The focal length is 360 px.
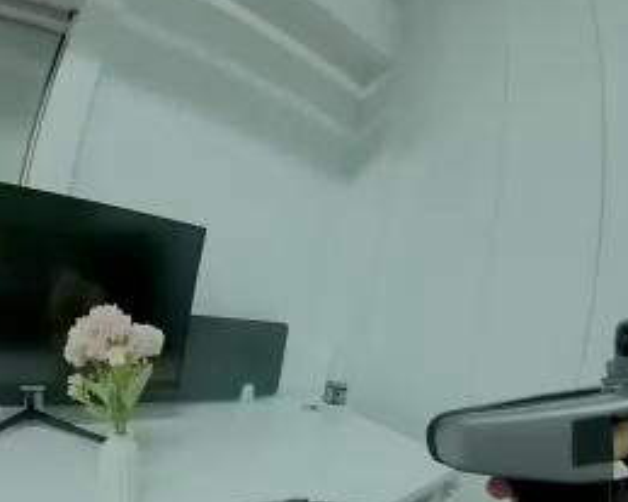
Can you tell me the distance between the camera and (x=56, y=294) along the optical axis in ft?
1.90

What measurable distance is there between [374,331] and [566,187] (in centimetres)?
76.3

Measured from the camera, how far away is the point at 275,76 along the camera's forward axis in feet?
3.92

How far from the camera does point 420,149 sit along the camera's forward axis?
1308 mm

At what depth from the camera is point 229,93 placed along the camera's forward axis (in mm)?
1079

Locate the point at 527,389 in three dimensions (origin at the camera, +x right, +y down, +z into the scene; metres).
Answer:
(0.594, 0.359, 0.873)

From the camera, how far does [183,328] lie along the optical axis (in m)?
0.76

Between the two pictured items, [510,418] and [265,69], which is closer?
[510,418]

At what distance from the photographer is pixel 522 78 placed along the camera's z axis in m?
1.10

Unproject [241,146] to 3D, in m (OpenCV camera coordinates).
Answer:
(-0.217, -0.319, 1.109)

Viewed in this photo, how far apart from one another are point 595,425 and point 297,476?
658mm

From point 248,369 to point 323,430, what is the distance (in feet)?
0.96

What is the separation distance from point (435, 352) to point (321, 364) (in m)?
0.44

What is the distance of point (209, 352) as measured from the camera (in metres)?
0.95

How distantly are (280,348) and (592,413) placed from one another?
1063 mm

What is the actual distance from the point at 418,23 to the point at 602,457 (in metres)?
1.73

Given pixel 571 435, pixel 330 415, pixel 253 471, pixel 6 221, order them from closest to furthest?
pixel 571 435
pixel 6 221
pixel 253 471
pixel 330 415

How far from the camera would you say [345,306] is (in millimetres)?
1361

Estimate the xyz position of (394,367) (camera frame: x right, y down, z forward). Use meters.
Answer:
(0.275, 0.389, 1.180)

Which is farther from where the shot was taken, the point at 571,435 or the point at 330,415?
the point at 330,415

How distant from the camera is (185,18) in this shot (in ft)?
3.20

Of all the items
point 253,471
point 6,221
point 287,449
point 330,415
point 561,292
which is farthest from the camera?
point 330,415

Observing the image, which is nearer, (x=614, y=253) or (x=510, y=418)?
(x=510, y=418)
